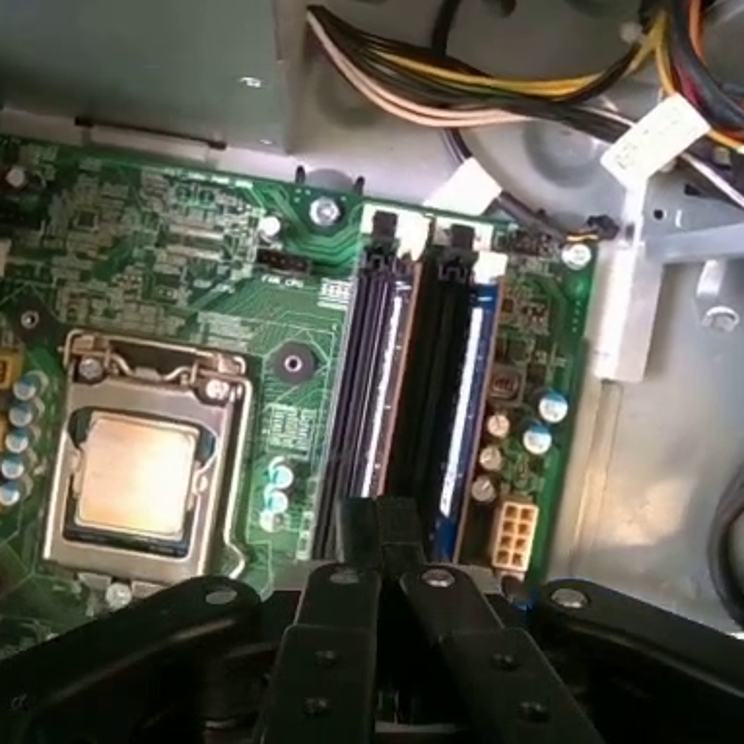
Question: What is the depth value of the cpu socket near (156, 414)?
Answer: around 0.213 m

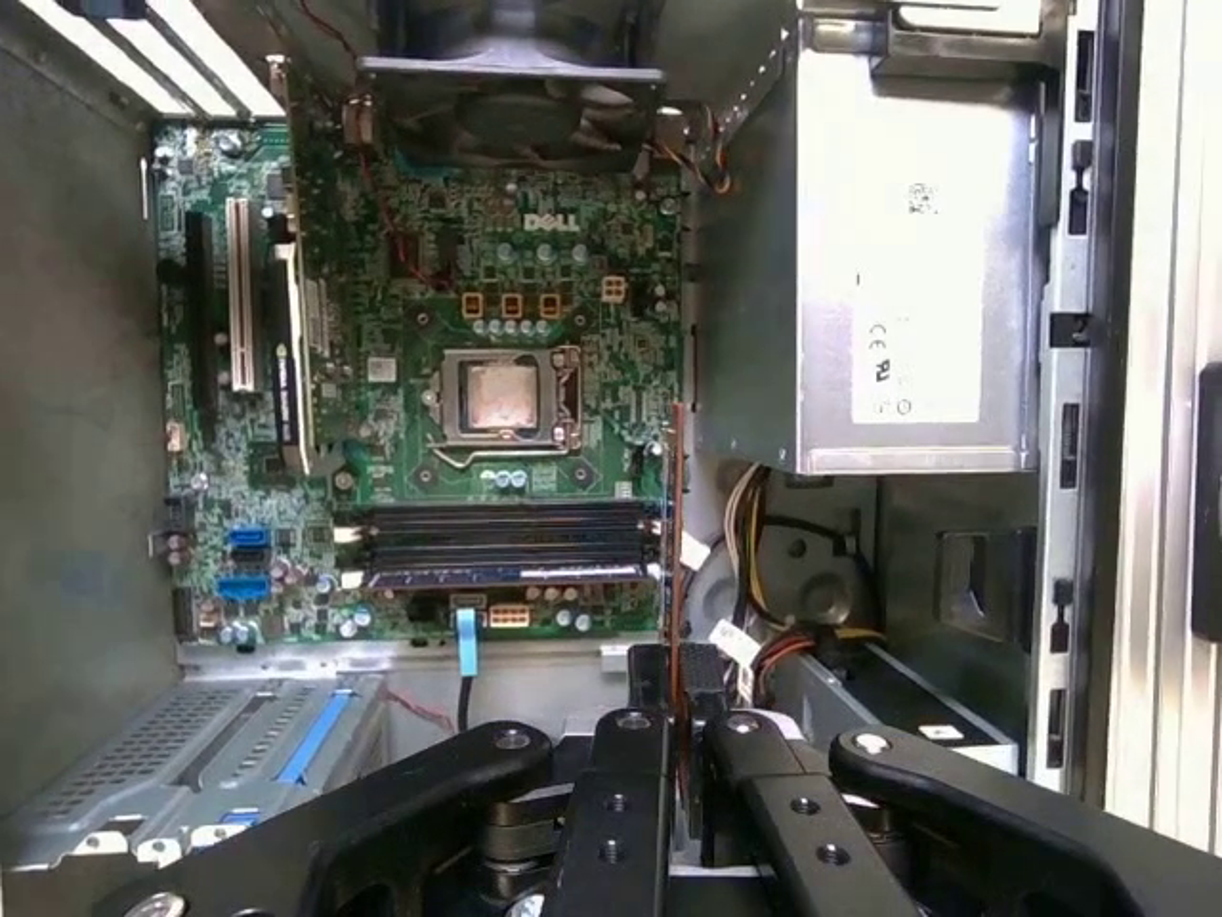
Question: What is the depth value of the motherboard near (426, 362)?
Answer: around 0.364 m

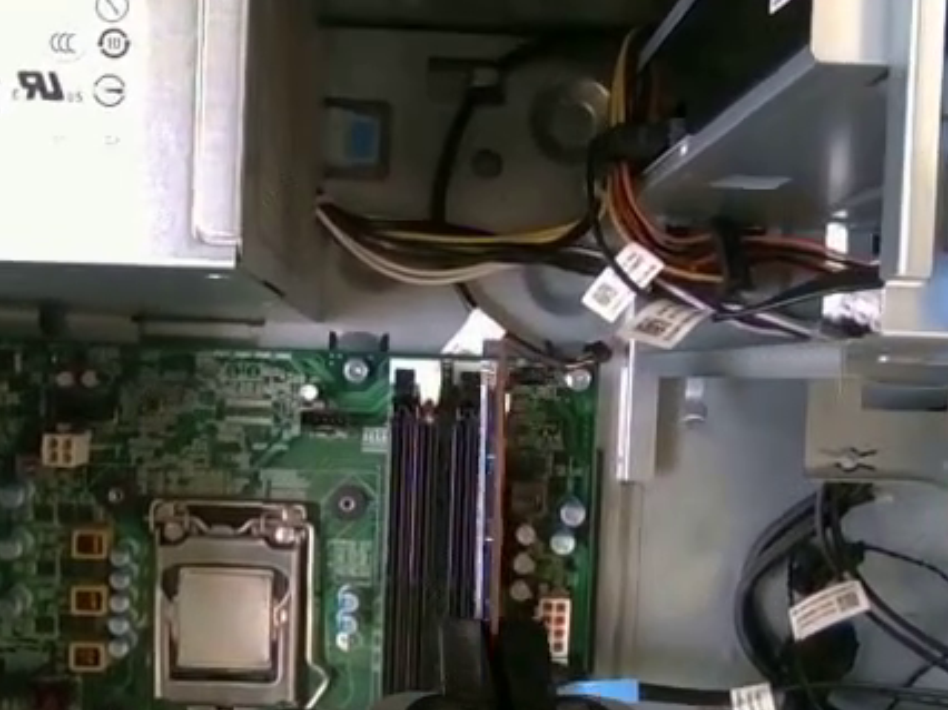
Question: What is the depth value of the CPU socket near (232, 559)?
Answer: around 0.284 m

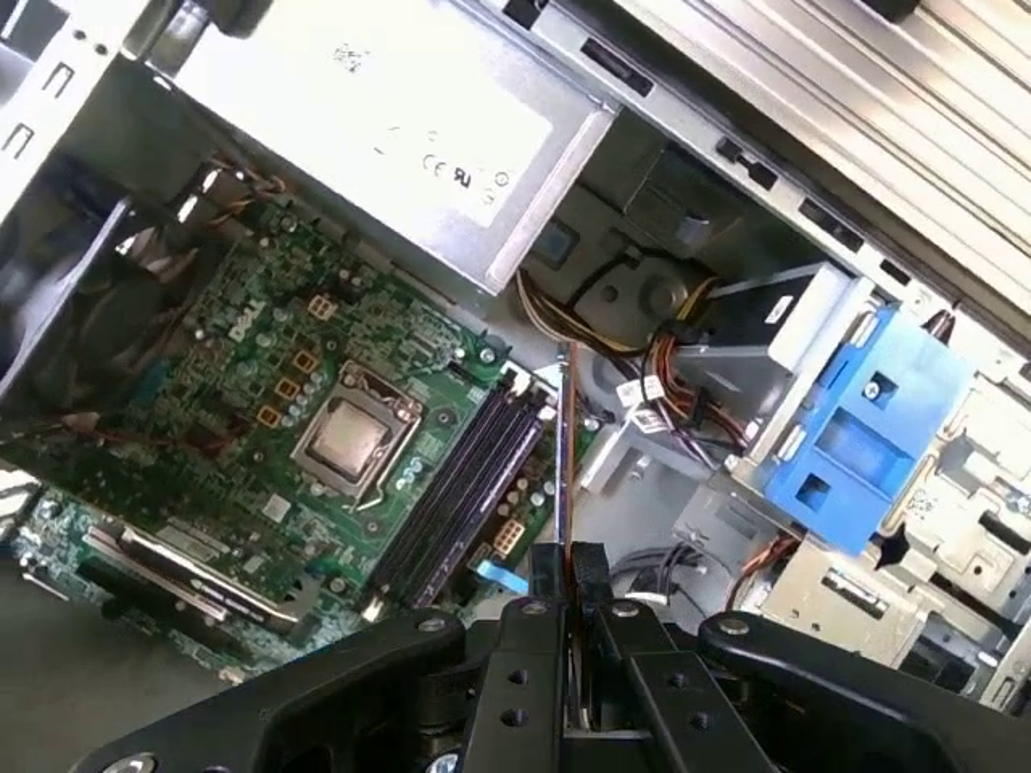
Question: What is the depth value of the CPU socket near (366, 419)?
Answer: around 0.358 m

